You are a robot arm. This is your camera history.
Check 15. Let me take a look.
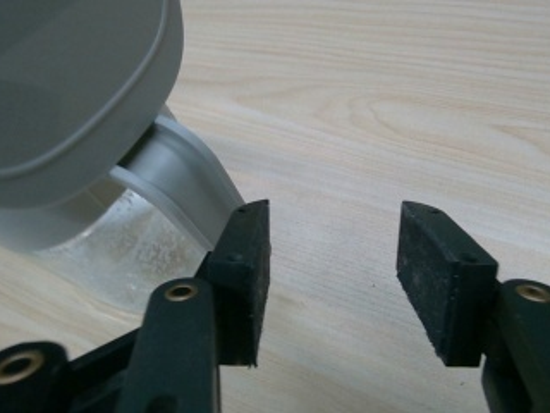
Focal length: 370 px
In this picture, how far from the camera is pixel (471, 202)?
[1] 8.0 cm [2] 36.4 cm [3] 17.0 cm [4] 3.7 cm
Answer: [3] 17.0 cm
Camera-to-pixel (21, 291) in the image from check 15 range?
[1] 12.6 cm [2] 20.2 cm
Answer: [2] 20.2 cm
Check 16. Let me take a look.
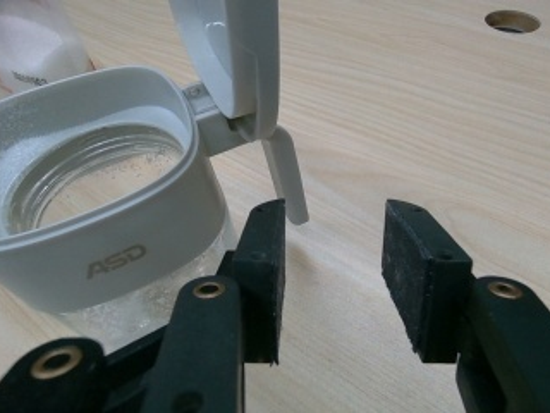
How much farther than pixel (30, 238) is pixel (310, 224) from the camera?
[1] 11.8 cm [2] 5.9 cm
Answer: [1] 11.8 cm
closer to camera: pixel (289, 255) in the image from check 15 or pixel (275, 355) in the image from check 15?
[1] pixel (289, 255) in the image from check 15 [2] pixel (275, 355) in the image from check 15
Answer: [2] pixel (275, 355) in the image from check 15
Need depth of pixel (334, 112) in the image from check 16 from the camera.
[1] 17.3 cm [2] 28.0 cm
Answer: [2] 28.0 cm
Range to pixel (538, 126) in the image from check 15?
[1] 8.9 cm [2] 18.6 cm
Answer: [2] 18.6 cm
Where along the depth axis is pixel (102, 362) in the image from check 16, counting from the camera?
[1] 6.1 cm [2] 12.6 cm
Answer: [1] 6.1 cm
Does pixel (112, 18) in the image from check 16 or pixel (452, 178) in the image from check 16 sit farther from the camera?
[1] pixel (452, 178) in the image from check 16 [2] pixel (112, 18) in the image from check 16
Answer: [2] pixel (112, 18) in the image from check 16
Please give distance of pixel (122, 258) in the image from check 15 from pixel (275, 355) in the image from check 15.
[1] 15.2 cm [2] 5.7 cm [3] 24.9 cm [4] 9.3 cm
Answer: [4] 9.3 cm
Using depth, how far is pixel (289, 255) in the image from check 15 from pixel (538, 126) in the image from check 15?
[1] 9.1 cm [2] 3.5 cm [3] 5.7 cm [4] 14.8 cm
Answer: [4] 14.8 cm
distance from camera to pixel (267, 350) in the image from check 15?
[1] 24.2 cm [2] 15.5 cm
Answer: [2] 15.5 cm
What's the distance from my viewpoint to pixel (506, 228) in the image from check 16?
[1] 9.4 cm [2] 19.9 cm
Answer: [2] 19.9 cm
